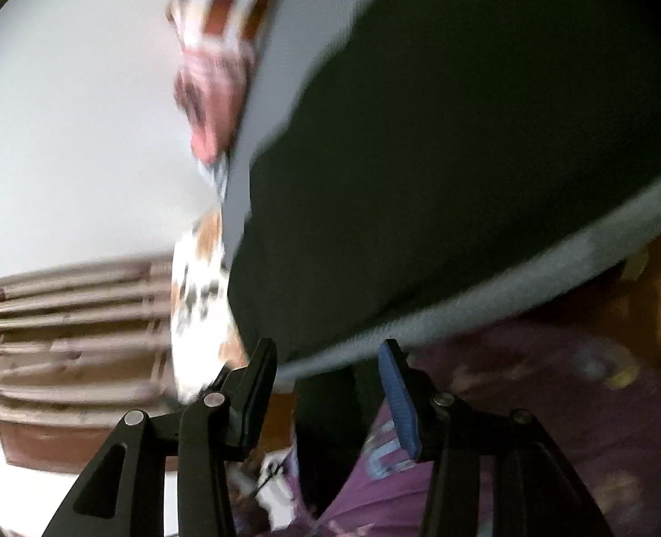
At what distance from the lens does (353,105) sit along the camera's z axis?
14.8cm

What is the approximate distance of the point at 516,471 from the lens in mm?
45

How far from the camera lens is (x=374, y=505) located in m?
0.114

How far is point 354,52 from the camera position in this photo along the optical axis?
0.140 metres

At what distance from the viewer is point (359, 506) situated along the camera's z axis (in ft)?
0.402

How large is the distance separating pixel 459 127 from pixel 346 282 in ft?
0.373

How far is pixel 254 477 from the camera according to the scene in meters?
0.332

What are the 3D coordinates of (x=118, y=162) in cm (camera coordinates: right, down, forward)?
(-62.1, -31.8, 60.4)

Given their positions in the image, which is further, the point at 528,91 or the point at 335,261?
the point at 335,261

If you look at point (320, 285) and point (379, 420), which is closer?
point (379, 420)

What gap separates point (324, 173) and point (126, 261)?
1.225m

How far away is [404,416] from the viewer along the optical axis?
0.076 meters

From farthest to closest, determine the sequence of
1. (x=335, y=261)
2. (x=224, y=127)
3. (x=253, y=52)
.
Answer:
(x=224, y=127)
(x=253, y=52)
(x=335, y=261)

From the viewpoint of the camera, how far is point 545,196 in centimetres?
7.1

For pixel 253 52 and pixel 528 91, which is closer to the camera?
pixel 528 91

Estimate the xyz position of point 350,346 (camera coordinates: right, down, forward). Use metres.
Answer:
(0.014, 0.054, 0.189)

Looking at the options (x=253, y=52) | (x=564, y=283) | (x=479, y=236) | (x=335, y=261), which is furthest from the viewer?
(x=253, y=52)

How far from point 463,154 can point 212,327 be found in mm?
786

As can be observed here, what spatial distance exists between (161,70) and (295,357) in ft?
2.211

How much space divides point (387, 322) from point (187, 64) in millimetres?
531

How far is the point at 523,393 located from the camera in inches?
4.23

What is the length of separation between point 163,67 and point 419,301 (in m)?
0.707

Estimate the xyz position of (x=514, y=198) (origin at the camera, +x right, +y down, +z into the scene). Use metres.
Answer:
(0.065, -0.025, 0.081)
